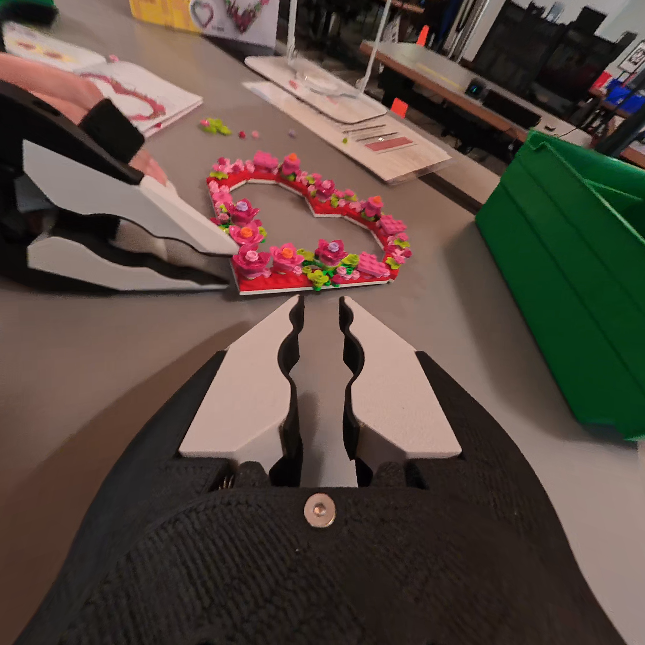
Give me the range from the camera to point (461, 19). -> 422.4 centimeters.
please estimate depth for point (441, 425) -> 7.0 centimeters.
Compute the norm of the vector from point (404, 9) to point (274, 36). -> 414.3 centimeters.
